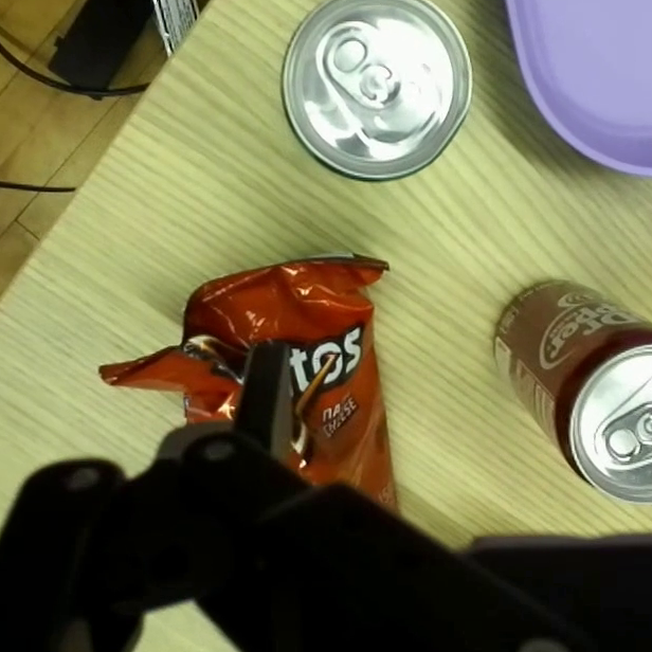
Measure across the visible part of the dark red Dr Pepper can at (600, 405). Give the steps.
True size ≈ 5.3 cm
Endpoints: (569, 464), (646, 321)
Apparent size = √((646 − 569)² + (464 − 321)²) = 162 px
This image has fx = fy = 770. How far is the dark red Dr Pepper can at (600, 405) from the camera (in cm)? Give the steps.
Distance = focal length × true size ÷ apparent size = 770 × 5.3 ÷ 162 = 25.2 cm
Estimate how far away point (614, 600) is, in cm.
8.4
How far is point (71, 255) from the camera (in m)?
0.329
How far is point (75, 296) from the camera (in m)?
0.332
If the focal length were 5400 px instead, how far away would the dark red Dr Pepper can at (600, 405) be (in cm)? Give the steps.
Distance = focal length × true size ÷ apparent size = 5400 × 5.3 ÷ 162 = 176.7 cm
